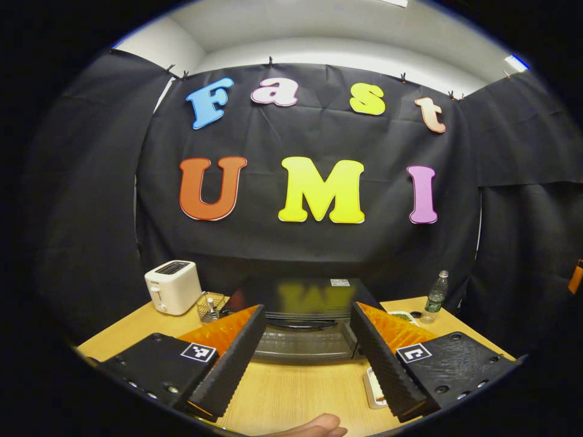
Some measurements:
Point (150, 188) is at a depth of 72.7 centimeters.
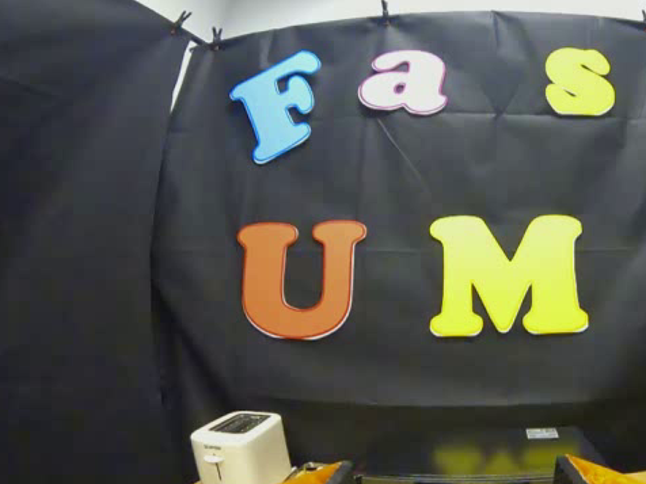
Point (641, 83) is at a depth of 86.1 centimeters.
